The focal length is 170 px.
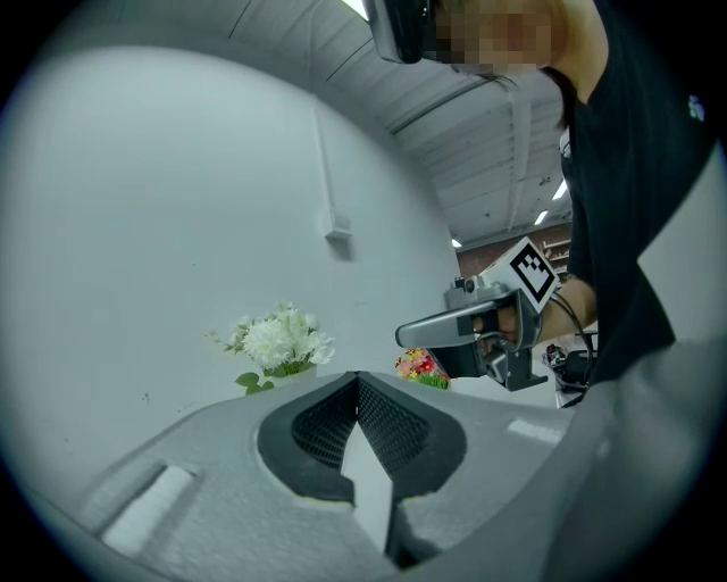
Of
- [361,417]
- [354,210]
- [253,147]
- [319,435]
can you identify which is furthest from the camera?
[354,210]

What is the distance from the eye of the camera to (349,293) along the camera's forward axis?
0.518 meters

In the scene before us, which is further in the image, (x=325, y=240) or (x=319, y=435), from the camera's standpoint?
(x=325, y=240)

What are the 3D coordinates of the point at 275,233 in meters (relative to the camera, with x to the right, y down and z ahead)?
(-0.225, -0.139, 0.384)

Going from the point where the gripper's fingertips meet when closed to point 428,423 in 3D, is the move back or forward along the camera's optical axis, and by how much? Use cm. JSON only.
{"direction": "back", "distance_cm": 5.7}

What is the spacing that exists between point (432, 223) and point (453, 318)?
1.222 metres

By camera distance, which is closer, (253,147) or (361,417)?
(361,417)

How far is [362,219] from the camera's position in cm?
63.6

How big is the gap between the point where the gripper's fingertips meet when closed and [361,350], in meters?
0.420

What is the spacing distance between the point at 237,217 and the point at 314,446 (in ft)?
1.456

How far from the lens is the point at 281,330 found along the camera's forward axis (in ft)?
0.642

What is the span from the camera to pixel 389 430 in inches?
2.85

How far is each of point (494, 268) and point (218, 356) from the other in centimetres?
45.0

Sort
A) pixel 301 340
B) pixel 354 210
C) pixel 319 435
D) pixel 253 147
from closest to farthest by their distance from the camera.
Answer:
pixel 319 435
pixel 301 340
pixel 253 147
pixel 354 210

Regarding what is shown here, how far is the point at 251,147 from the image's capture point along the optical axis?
0.357m

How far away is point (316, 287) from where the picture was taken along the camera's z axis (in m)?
0.441

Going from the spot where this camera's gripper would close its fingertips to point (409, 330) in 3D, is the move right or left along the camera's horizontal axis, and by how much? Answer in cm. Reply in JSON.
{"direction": "right", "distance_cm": 3.0}

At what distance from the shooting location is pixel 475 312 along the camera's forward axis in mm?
148

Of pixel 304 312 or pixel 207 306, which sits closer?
pixel 207 306

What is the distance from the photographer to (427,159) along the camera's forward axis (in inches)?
54.11

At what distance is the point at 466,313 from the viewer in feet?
0.489

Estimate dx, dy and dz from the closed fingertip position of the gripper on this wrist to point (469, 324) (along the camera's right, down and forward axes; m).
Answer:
(0.091, -0.020, 0.039)

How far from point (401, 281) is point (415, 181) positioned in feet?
2.989

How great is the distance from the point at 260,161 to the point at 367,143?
712 millimetres

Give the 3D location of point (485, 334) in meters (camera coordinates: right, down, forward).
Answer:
(0.119, 0.045, 0.149)

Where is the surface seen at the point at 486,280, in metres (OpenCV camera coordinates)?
(0.142, -0.011, 0.178)

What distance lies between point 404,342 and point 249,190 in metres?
0.486
